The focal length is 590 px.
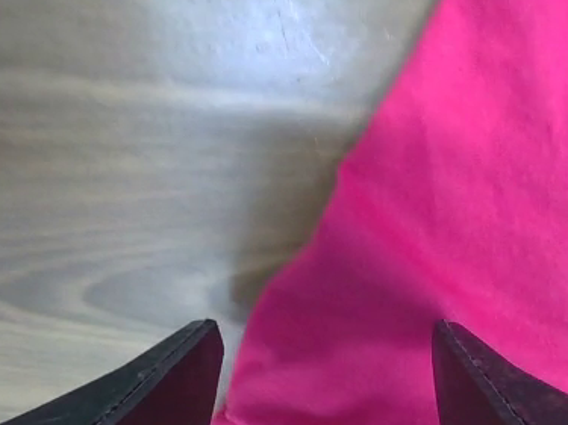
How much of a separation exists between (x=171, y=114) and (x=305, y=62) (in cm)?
3.5

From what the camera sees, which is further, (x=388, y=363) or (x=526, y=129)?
(x=388, y=363)

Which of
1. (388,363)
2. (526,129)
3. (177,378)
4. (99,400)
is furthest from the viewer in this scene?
(388,363)

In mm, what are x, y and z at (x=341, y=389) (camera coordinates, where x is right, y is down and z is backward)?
(16, 49, -159)

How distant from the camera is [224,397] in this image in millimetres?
172

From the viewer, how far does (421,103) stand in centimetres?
13.9

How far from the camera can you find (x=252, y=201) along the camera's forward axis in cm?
15.6

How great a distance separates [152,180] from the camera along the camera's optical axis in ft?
0.519

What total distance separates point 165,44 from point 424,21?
6.1 centimetres

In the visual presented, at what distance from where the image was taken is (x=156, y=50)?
14.8cm

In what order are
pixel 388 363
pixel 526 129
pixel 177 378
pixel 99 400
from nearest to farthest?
pixel 99 400
pixel 177 378
pixel 526 129
pixel 388 363

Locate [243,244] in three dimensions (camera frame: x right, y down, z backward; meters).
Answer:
(-0.011, 0.009, -0.160)

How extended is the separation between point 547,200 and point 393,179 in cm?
3.8

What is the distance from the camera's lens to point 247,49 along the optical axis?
144 millimetres

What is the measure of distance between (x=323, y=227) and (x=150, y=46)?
60mm

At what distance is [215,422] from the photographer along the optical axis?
17.0cm

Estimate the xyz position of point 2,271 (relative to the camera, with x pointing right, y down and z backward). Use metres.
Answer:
(-0.079, 0.017, -0.174)

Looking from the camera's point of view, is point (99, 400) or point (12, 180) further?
point (12, 180)

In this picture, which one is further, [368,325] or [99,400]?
[368,325]

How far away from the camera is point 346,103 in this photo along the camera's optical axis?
14.4 cm

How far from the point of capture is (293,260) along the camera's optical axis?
6.23 inches

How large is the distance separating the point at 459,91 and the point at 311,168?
0.132 feet

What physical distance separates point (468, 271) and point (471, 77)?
4.8 centimetres
